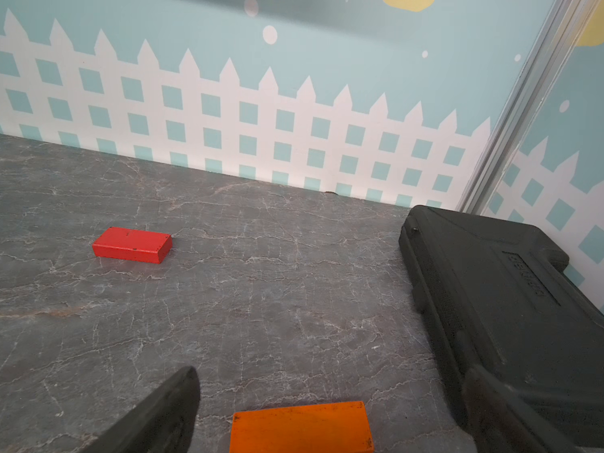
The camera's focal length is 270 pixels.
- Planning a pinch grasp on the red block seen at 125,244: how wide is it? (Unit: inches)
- 1.3 in
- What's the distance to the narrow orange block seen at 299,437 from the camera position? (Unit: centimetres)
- 17.0 cm
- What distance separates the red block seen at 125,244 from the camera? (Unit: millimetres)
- 269 mm
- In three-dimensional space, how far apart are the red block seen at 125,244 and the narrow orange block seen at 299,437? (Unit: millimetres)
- 238 mm
